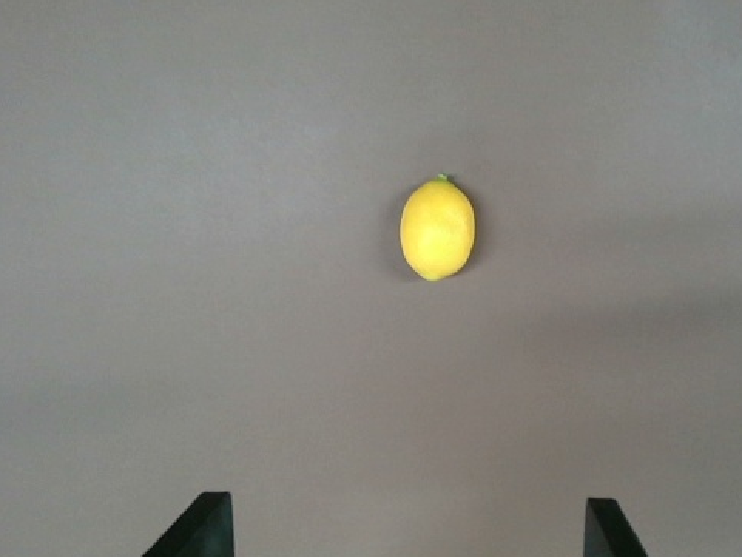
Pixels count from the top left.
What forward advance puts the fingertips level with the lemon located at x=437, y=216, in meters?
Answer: The forward offset of the lemon located at x=437, y=216 from the gripper's fingertips along the gripper's pointing direction is 0.331 meters.
